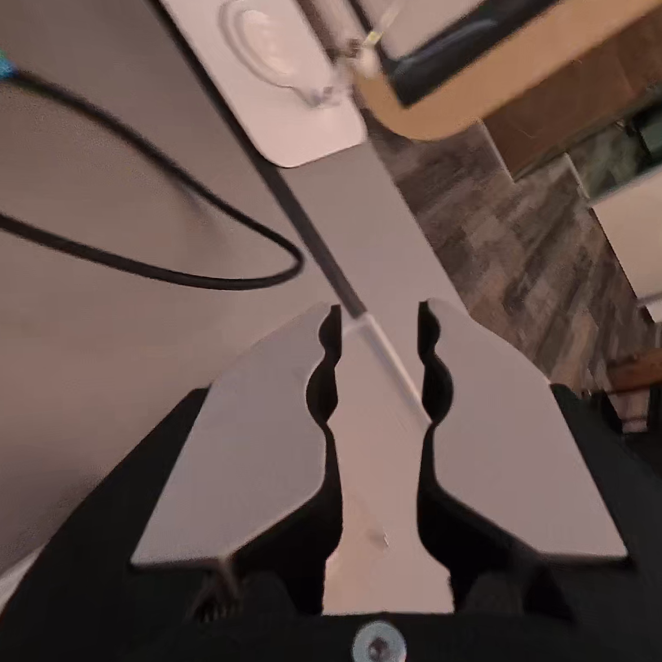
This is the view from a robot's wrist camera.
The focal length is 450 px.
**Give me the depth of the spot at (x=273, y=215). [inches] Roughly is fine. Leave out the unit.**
16

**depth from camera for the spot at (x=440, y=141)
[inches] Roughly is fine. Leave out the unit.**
85

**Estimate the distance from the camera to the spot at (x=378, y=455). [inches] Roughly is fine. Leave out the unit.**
16

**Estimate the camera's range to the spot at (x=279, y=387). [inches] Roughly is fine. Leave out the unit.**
4

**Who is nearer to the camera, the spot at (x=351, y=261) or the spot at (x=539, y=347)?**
spot at (x=351, y=261)

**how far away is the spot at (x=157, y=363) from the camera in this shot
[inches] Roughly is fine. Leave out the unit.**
12

